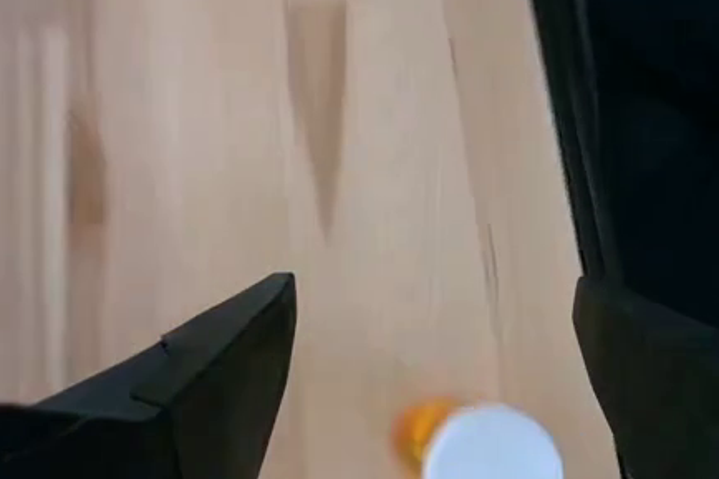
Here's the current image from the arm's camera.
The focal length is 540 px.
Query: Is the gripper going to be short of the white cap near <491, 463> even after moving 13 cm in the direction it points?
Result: No
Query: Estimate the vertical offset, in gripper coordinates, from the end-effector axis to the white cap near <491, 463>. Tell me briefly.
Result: It's 4.2 in down in the gripper's frame.
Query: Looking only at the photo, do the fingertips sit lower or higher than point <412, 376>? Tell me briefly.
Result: In the photo, the fingertips appear higher than point <412, 376>.
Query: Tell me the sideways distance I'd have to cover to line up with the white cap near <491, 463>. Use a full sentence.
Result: The TCP must translate sideways to align with the white cap near <491, 463>, by 1.0 in to the right.
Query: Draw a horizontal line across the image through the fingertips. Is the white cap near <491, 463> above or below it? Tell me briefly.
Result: The white cap near <491, 463> appears below the fingertips in the image.
